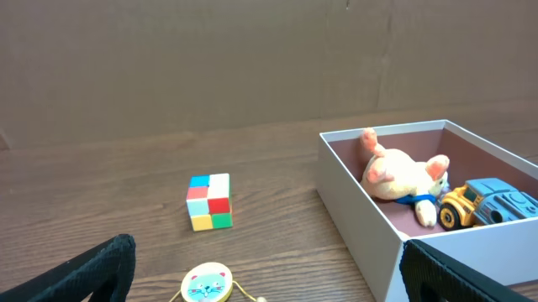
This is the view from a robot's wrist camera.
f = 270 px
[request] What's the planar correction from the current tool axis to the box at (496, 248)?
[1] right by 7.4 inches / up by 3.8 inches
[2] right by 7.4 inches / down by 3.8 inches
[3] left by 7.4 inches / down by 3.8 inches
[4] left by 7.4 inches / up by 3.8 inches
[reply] 2
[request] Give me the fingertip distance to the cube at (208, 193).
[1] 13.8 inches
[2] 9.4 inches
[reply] 2
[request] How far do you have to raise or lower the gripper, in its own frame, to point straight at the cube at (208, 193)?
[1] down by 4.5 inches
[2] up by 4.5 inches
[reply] 1
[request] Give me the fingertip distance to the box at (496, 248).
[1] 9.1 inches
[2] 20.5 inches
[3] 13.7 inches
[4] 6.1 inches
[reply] 1
